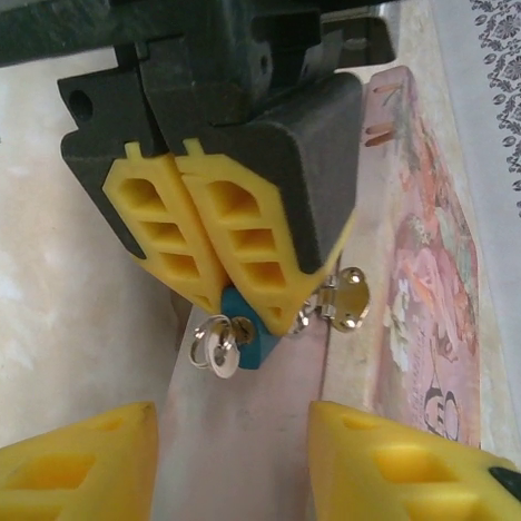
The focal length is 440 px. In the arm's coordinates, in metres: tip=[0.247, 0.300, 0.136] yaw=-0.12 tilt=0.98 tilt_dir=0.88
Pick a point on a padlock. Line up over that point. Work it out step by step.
Padlock: pixel (247, 332)
Spot straight below the gripper: (47, 415)
Gap right in the picture: about 0.017 m
Gap up in the picture: about 0.023 m
Picture right, in the arm's axes = (cos(yaw), sin(yaw)) = (cos(-0.12), sin(-0.12)) = (0.993, -0.120)
Picture up, in the arm's axes = (-sin(yaw), cos(yaw)) = (0.120, 0.993)
Move = gap right * picture right + gap up * picture up = 0.017 * (0.993, -0.120) + 0.023 * (0.120, 0.993) = (0.020, 0.021) m
Goal = tip + move = (0.247, 0.300) + (0.020, 0.021) = (0.267, 0.321) m
Distance to move = sqrt(0.020^2 + 0.021^2) = 0.029 m
Already lined up (within 0.02 m)? 0.029 >= 0.02, so no
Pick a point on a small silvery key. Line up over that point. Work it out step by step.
Small silvery key: pixel (222, 352)
Spot straight below the gripper: (47, 415)
Gap right in the picture: about 0.011 m
Gap up in the picture: about 0.017 m
Picture right, in the arm's axes = (cos(yaw), sin(yaw)) = (cos(-0.12), sin(-0.12)) = (0.993, -0.120)
Picture up, in the arm's axes = (-sin(yaw), cos(yaw)) = (0.120, 0.993)
Move = gap right * picture right + gap up * picture up = 0.011 * (0.993, -0.120) + 0.017 * (0.120, 0.993) = (0.013, 0.016) m
Goal = tip + move = (0.247, 0.300) + (0.013, 0.016) = (0.260, 0.316) m
Distance to move = sqrt(0.013^2 + 0.016^2) = 0.021 m
Already lined up (within 0.02 m)? 0.021 >= 0.02, so no
